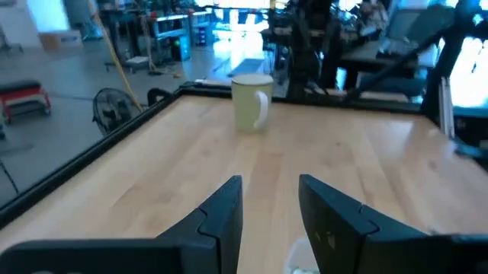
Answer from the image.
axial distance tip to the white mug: 0.430 m
